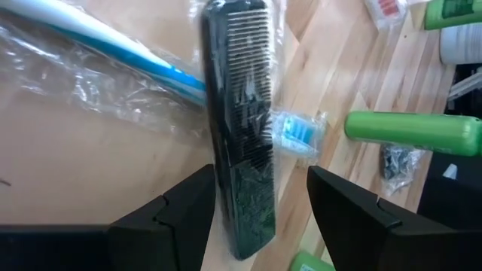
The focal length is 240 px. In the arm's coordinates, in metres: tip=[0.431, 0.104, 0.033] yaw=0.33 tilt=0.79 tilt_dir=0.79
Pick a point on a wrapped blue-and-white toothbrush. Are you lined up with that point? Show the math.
Wrapped blue-and-white toothbrush: pixel (113, 53)
Spot straight below the gripper: (265, 180)
Error right in the picture ≈ -0.061 m
Error up in the picture ≈ 0.045 m
Picture right, in the arm's axes = (cos(yaw), sin(yaw)) = (cos(0.33), sin(0.33)) = (0.946, 0.324)
Picture up, in the arm's axes = (-sin(yaw), cos(yaw)) = (-0.324, 0.946)
Move = error right × picture right + error up × picture up = -0.061 × (0.946, 0.324) + 0.045 × (-0.324, 0.946) = (-0.072, 0.023) m
Goal = tip + move = (0.431, 0.104) + (-0.072, 0.023) = (0.359, 0.127) m
Distance to move = √((-0.072)² + 0.023²) = 0.076 m
Lined up (within 0.02 m)? 0.076 ≥ 0.02, so no
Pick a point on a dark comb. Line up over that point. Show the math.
Dark comb: pixel (241, 136)
Spot straight below the gripper: (265, 180)
Error right in the picture ≈ -0.018 m
Error up in the picture ≈ 0.020 m
Picture right, in the arm's axes = (cos(yaw), sin(yaw)) = (cos(0.33), sin(0.33)) = (0.946, 0.324)
Picture up, in the arm's axes = (-sin(yaw), cos(yaw)) = (-0.324, 0.946)
Move = error right × picture right + error up × picture up = -0.018 × (0.946, 0.324) + 0.020 × (-0.324, 0.946) = (-0.024, 0.013) m
Goal = tip + move = (0.431, 0.104) + (-0.024, 0.013) = (0.407, 0.117) m
Distance to move = √((-0.024)² + 0.013²) = 0.027 m
Already lined up (within 0.02 m)? 0.027 ≥ 0.02, so no
